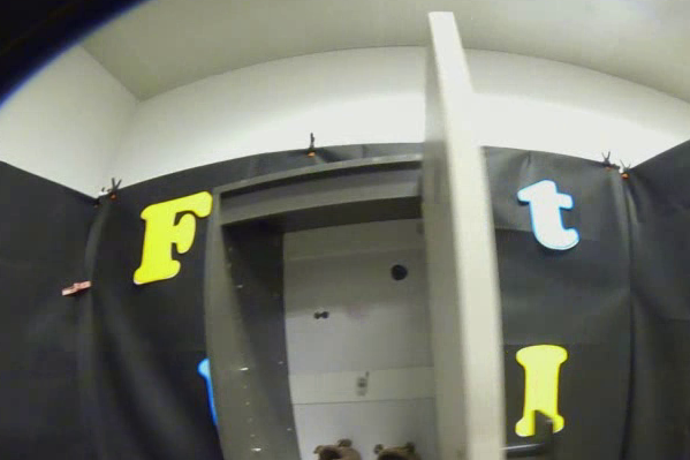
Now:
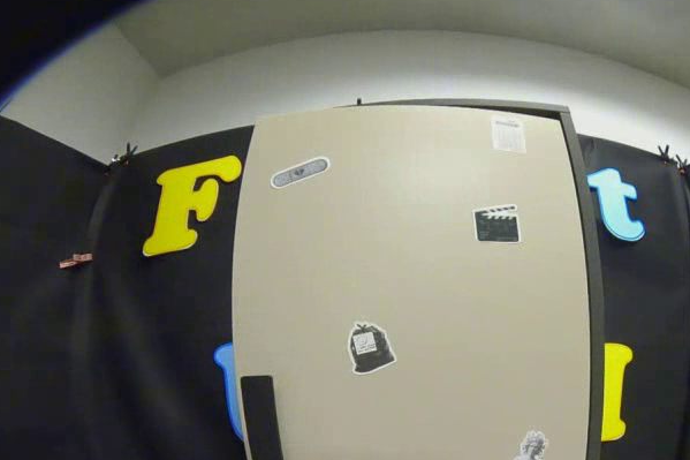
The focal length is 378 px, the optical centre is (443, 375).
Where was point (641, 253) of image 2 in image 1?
[576, 258]
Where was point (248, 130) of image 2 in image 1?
[217, 166]
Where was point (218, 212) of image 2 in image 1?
[195, 244]
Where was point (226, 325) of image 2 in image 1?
[204, 342]
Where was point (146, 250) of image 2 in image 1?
[137, 279]
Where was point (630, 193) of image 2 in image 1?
[566, 202]
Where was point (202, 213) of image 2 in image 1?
[182, 246]
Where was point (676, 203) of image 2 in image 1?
[616, 207]
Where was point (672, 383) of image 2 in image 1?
[611, 379]
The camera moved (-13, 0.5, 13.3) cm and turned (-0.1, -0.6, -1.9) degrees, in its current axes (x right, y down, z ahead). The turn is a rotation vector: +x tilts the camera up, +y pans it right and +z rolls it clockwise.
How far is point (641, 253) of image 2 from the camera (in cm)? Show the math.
Match in image 1: (576, 258)
Lens distortion: too large to triangulate
Estimated depth ~ 89.8 cm
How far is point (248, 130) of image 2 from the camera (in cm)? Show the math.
Match in image 1: (217, 166)
Lens distortion: too large to triangulate
Estimated depth ~ 66.0 cm
